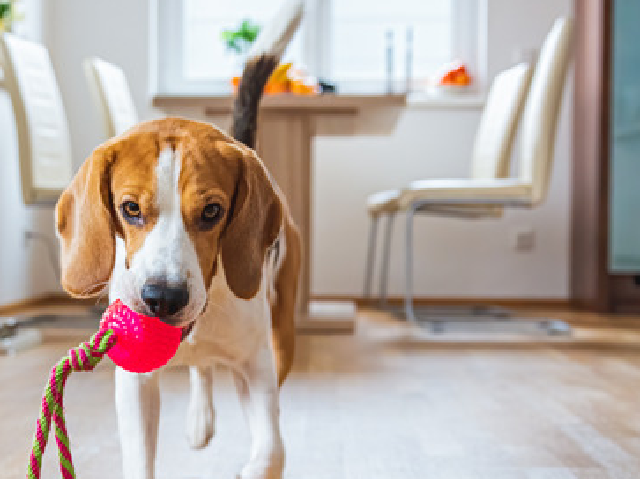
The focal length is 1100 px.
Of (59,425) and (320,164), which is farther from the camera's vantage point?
(320,164)

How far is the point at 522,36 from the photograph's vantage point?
5934 millimetres

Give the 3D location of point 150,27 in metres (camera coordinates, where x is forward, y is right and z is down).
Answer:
(6.02, -0.93, -1.16)

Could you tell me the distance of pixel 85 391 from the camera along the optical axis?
269cm

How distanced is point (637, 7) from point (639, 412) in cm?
331

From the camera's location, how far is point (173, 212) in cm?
120

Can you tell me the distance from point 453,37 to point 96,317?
2.67 meters

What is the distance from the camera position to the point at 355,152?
597 cm

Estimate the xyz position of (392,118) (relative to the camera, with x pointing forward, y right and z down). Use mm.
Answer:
(4417, 282, -476)

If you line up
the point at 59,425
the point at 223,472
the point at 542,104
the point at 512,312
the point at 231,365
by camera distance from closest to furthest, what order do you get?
1. the point at 59,425
2. the point at 231,365
3. the point at 223,472
4. the point at 542,104
5. the point at 512,312

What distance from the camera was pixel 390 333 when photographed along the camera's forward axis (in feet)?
14.3

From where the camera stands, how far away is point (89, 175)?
127 centimetres

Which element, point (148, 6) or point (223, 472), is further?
point (148, 6)

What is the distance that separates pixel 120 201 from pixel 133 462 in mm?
342

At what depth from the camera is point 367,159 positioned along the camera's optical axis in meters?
5.97

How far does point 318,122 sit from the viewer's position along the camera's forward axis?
4421mm

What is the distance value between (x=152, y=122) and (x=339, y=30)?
16.1 feet

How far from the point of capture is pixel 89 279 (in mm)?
1278

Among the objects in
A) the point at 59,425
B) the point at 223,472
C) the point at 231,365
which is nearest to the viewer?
the point at 59,425

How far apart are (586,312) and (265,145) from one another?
2.10m

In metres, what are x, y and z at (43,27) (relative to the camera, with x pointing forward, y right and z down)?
(5.79, -1.47, -1.13)

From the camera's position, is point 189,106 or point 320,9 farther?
point 320,9

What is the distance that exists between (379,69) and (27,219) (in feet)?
6.82
